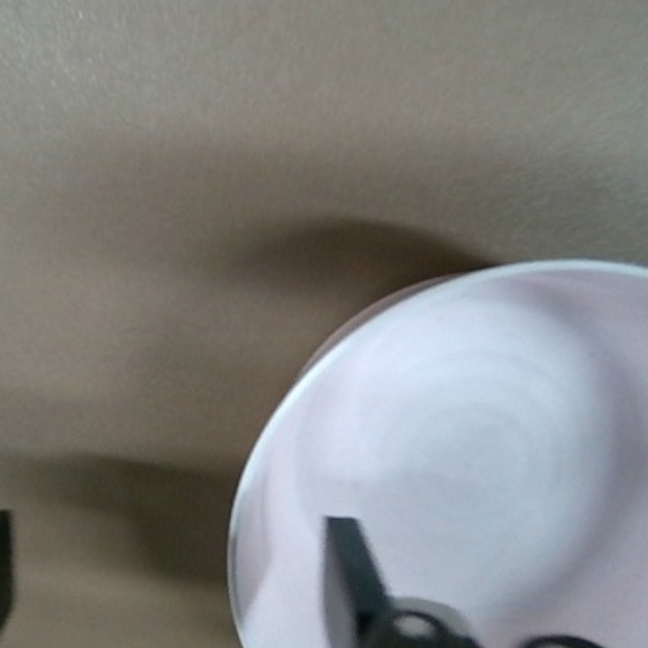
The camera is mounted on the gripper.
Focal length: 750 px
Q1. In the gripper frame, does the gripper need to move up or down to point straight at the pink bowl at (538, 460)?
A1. up

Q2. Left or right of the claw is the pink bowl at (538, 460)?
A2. right

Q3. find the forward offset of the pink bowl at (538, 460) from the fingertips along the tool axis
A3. 18 millimeters

